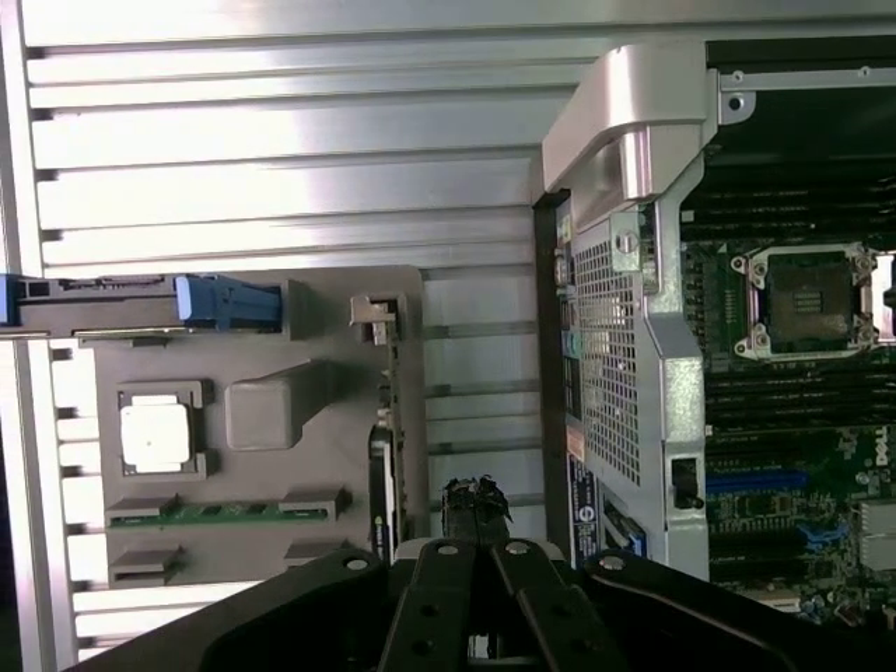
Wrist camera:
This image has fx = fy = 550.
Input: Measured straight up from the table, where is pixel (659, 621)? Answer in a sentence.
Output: Relative to the table, the height of pixel (659, 621) is 277 mm.
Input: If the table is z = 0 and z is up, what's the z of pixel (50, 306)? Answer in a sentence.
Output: Pixel (50, 306) is 154 mm above the table.
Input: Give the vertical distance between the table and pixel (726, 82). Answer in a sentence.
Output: Pixel (726, 82) is 160 mm above the table.
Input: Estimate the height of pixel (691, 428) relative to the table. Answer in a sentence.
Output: Relative to the table, the height of pixel (691, 428) is 158 mm.
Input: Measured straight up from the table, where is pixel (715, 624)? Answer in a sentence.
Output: Relative to the table, the height of pixel (715, 624) is 285 mm.
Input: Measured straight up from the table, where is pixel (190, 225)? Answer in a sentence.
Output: Pixel (190, 225) is 0 mm above the table.
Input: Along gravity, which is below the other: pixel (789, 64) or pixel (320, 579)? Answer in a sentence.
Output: The one that's lower is pixel (789, 64).
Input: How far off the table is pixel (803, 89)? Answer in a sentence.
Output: Relative to the table, the height of pixel (803, 89) is 158 mm.
